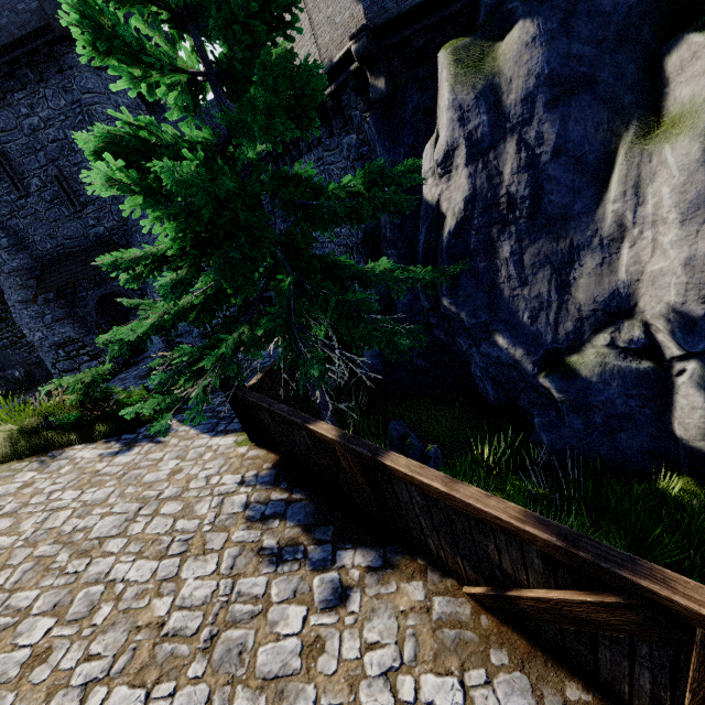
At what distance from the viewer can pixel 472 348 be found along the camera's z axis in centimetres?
752

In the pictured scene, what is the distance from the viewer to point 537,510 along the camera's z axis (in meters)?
5.34

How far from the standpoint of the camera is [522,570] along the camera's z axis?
2877mm

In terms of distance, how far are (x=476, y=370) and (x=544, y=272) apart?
2.35 meters

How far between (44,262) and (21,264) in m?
1.01

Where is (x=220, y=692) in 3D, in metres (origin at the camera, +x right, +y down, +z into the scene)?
(-1.19, 3.08, 3.20)

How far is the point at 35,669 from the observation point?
3.51 meters

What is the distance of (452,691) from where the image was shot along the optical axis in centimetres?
300

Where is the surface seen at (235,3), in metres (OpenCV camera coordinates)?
(-1.38, -4.11, 4.16)

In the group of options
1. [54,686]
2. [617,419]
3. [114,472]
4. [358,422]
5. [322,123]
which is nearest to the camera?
[54,686]

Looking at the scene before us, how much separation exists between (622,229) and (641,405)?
9.32 ft

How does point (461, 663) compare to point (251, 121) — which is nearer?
point (461, 663)

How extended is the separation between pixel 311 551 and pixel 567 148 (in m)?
7.32

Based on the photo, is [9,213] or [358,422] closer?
[358,422]

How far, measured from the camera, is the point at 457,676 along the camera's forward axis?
121 inches

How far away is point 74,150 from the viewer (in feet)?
54.0

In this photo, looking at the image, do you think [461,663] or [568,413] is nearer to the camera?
[461,663]

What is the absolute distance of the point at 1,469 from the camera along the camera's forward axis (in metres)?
6.97

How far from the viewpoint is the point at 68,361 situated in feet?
65.7

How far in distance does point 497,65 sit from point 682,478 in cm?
746

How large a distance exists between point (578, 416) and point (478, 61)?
677 cm

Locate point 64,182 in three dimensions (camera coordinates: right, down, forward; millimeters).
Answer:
(-13841, -8178, 16938)

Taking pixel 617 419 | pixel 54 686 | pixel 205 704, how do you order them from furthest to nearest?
pixel 617 419, pixel 54 686, pixel 205 704
